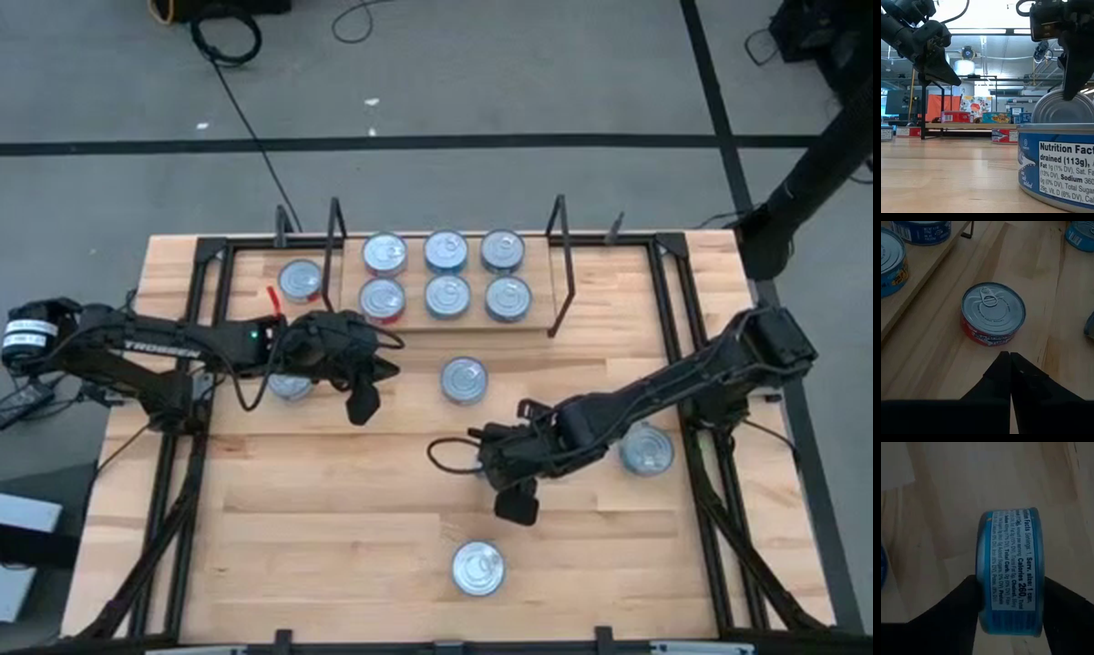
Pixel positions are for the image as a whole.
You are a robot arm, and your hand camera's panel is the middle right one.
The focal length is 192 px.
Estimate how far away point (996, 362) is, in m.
0.089
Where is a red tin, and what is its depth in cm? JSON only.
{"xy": [993, 312], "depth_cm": 24.7}
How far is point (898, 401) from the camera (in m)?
0.035
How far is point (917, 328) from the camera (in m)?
0.246
